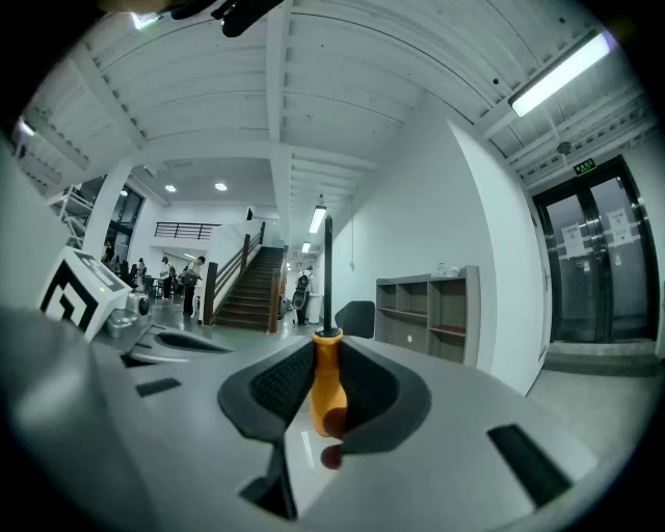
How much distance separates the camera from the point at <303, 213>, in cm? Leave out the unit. 333.6
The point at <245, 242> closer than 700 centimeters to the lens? Yes
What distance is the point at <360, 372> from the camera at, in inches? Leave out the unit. 3.2
